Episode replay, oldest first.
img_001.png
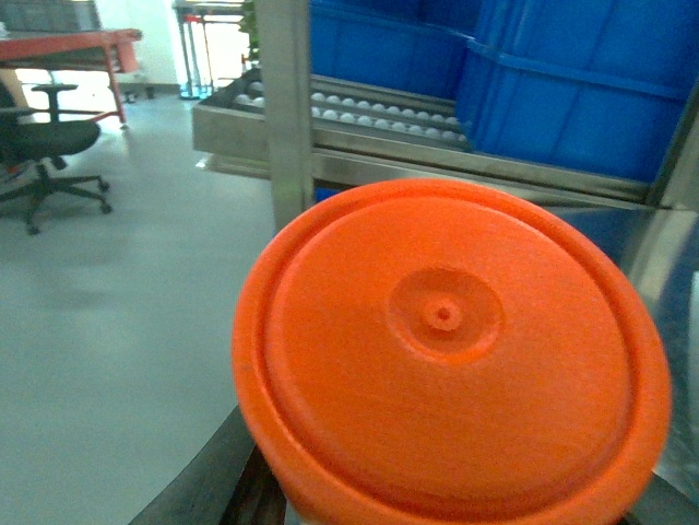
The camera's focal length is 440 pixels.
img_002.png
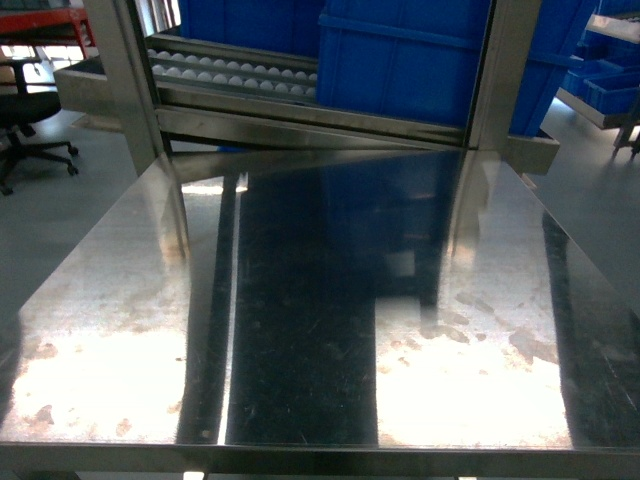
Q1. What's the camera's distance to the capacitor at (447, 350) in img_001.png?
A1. 6cm

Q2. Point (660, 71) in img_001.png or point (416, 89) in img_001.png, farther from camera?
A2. point (416, 89) in img_001.png

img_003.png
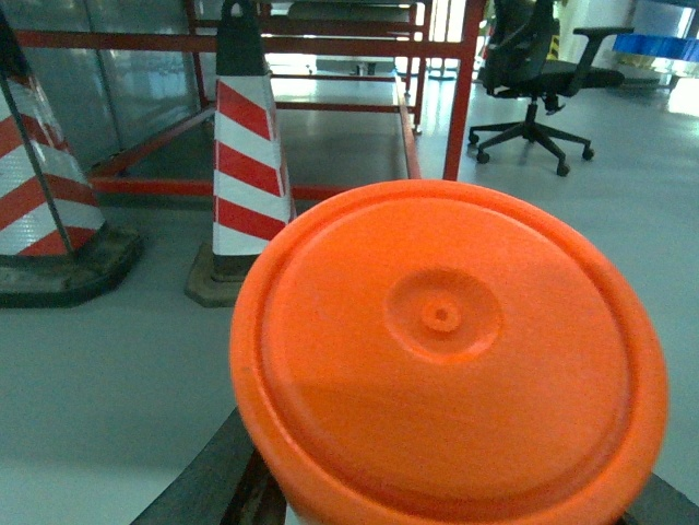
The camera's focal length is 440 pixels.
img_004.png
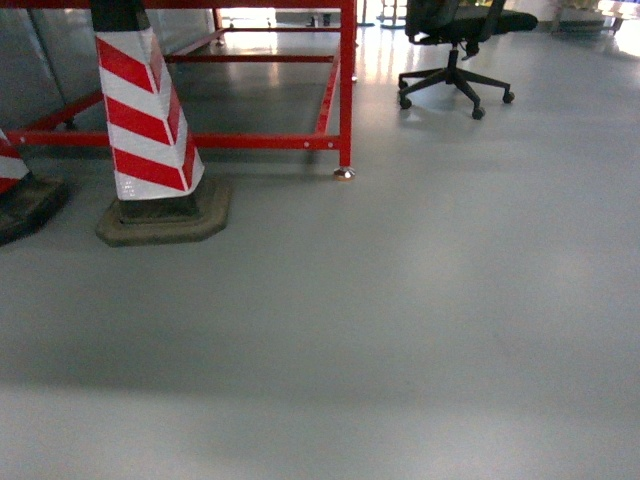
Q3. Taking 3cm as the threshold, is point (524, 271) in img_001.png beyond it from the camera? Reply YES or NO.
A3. YES

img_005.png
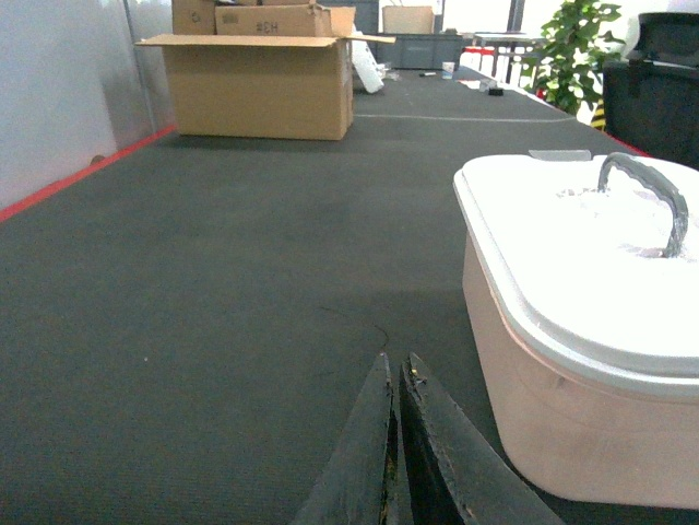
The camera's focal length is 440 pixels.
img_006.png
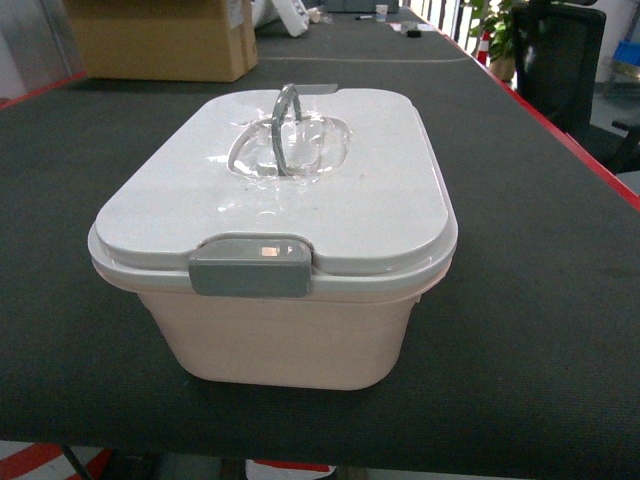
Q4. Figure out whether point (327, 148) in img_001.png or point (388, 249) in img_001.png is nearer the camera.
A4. point (388, 249) in img_001.png

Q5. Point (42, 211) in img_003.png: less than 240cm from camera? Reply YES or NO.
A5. YES

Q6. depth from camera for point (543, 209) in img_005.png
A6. 36cm

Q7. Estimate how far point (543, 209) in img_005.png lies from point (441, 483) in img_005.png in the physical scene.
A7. 33cm

